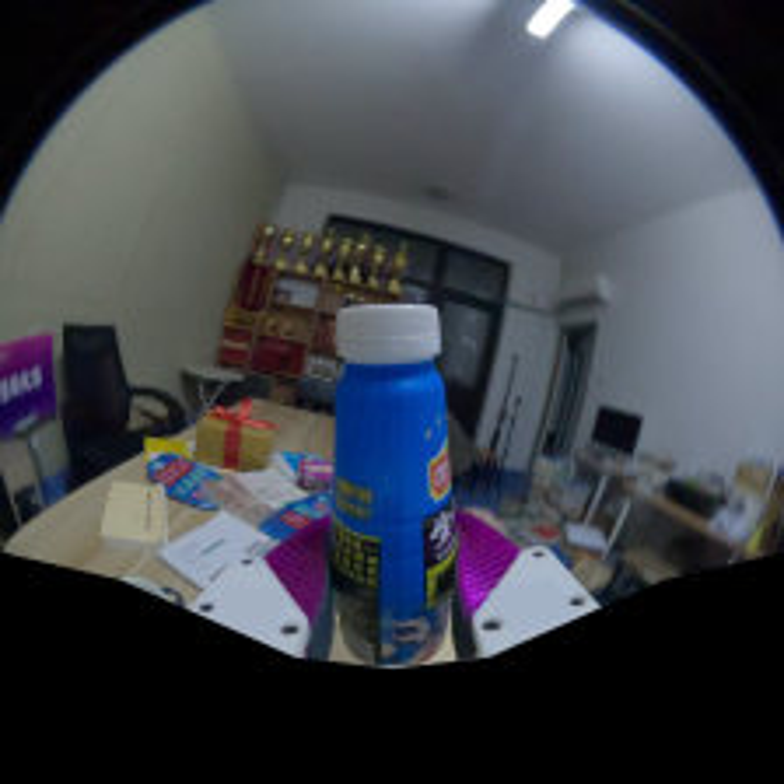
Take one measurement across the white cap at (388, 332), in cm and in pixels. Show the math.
Real size ≈ 1.6 cm
Edges: (388, 306), (388, 362)
Size in the image = 362 - 306 = 56 px
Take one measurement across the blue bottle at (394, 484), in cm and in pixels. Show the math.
Real size ≈ 3.7 cm
Edges: (334, 484), (449, 484)
Size in the image = 449 - 334 = 115 px
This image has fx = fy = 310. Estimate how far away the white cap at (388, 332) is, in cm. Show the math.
Depth = focal length × real size / size in the image = 310 × 1.6 / 56 = 8.9 cm
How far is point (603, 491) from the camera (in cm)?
202.5
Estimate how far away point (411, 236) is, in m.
3.23
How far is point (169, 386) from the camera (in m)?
2.11
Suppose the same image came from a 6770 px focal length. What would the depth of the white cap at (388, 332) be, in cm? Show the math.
Depth = focal length × real size / size in the image = 6770 × 1.6 / 56 = 193.4 cm
